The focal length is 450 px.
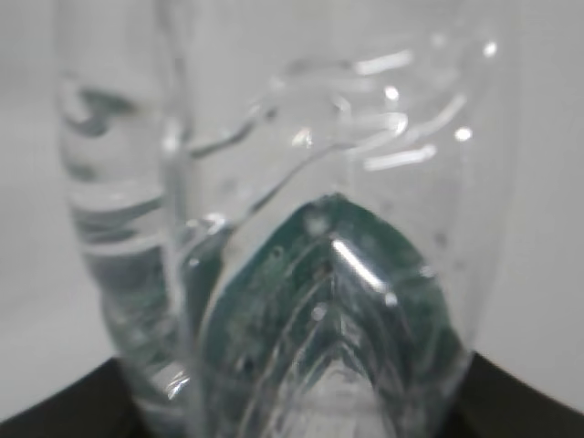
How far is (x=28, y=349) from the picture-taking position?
29.5cm

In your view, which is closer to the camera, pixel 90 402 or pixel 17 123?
pixel 90 402

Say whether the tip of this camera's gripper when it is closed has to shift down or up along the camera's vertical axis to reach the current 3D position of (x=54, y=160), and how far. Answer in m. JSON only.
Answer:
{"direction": "up", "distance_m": 0.054}

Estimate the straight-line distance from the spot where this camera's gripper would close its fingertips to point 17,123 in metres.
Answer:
0.24

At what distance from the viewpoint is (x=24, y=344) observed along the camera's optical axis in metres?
0.29

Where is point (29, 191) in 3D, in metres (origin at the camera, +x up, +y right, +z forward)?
(0.007, -0.168, 0.287)

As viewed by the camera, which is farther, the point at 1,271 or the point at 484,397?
the point at 1,271

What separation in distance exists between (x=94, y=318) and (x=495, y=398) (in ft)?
1.17

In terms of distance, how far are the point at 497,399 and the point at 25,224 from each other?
0.30 metres

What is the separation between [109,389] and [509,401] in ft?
0.20

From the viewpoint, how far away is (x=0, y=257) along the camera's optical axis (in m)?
0.27

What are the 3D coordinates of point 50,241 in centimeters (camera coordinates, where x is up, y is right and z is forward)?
(-2.7, -16.6, 30.8)

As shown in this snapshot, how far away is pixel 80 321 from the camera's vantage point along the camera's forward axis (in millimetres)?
346

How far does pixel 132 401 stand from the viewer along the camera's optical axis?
66mm

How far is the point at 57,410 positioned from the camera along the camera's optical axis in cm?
6.4

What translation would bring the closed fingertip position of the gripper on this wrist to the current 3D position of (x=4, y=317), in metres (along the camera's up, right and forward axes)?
(-0.044, -0.175, 0.153)

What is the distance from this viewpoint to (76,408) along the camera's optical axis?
0.07 m

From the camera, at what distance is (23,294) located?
28.8 cm

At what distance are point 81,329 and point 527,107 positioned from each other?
374 mm

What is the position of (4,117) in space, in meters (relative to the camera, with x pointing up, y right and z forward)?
(0.050, -0.171, 0.266)

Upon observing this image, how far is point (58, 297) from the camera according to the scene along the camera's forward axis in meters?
0.32

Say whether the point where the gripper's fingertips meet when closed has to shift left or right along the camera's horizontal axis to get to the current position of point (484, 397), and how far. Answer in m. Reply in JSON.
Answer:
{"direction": "right", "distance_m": 0.030}

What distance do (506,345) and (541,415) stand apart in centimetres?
28.5
